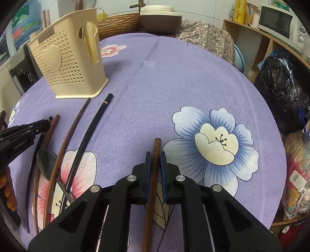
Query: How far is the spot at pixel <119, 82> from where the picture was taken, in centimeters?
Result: 21.4 centimeters
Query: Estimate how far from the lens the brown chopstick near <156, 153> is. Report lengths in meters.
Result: 0.129 meters
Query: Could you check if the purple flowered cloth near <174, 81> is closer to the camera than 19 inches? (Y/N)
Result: Y
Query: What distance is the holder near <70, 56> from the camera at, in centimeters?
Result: 12.0 centimeters
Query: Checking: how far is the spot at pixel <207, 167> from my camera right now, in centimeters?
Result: 12.1 centimeters
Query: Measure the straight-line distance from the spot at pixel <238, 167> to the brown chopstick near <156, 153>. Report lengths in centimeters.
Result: 10.7 centimeters
